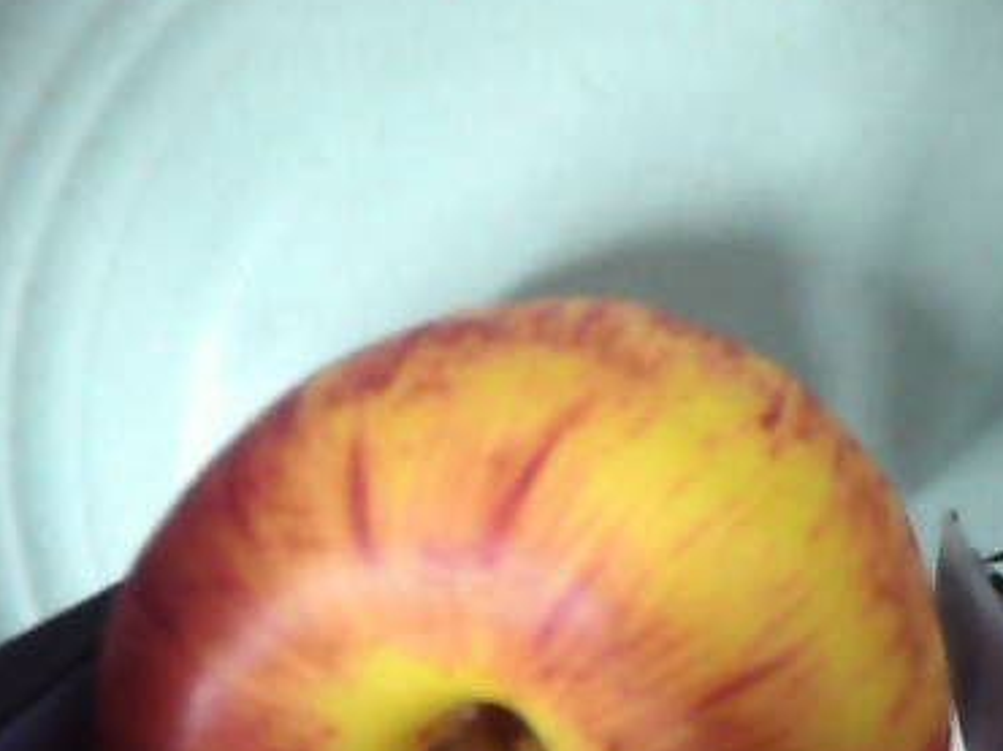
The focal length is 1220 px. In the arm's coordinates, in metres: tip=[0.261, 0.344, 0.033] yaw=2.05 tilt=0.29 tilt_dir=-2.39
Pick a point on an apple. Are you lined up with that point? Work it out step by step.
Apple: at (543, 611)
Going straight down, the gripper lands at: (579, 584)
Offset right in the image ≈ 0.001 m
Offset up in the image ≈ 0.013 m, ignoring height (the point only appears below the landing spot because of the viewpoint)
Image right, in the arm's axes = (cos(yaw), sin(yaw)) = (cos(2.05), sin(2.05)) = (-0.461, 0.887)
Image up, in the arm's axes = (-sin(yaw), cos(yaw)) = (-0.887, -0.461)
Move = offset right · image right + offset up · image up = 0.001 · (-0.461, 0.887) + 0.013 · (-0.887, -0.461) = (-0.012, -0.005) m
Target = tip + move = (0.261, 0.344) + (-0.012, -0.005) = (0.249, 0.339) m
Length of the move = √((-0.012)² + (-0.005)²) = 0.013 m
Lined up (within 0.02 m)? 0.013 < 0.02, so yes
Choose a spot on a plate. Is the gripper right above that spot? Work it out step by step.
Plate: at (958, 52)
Going straight down, the gripper lands at: (579, 584)
Offset right in the image ≈ 0.041 m
Offset up in the image ≈ 0.060 m
Image right, in the arm's axes = (cos(yaw), sin(yaw)) = (cos(2.05), sin(2.05)) = (-0.461, 0.887)
Image up, in the arm's axes = (-sin(yaw), cos(yaw)) = (-0.887, -0.461)
Move = offset right · image right + offset up · image up = 0.041 · (-0.461, 0.887) + 0.060 · (-0.887, -0.461) = (-0.072, 0.009) m
Target = tip + move = (0.261, 0.344) + (-0.072, 0.009) = (0.189, 0.353) m
Length of the move = √((-0.072)² + 0.009²) = 0.073 m
Lined up (within 0.02 m)? 0.073 ≥ 0.02, so no
